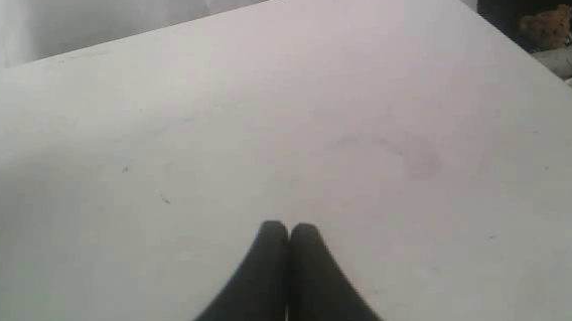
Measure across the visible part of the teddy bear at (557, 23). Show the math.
True size ≈ 11.3 cm
Endpoints: (555, 9), (561, 47)
Size in the image = √((561 − 555)² + (47 − 9)²) = 38 px
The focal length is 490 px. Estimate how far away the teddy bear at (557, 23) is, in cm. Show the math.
Depth = focal length × true size ÷ size in the image = 490 × 11.3 ÷ 38 = 145.7 cm
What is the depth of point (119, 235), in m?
0.378
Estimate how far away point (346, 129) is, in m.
0.424
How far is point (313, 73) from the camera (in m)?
0.509
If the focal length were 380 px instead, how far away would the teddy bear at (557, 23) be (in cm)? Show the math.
Depth = focal length × true size ÷ size in the image = 380 × 11.3 ÷ 38 = 113.0 cm
